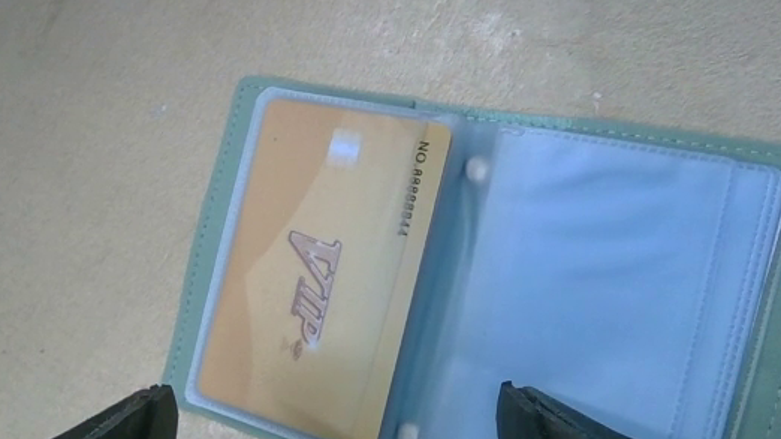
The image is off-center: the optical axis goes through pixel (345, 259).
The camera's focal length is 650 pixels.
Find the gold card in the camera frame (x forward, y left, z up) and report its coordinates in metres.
(0.173, 0.011, -0.020)
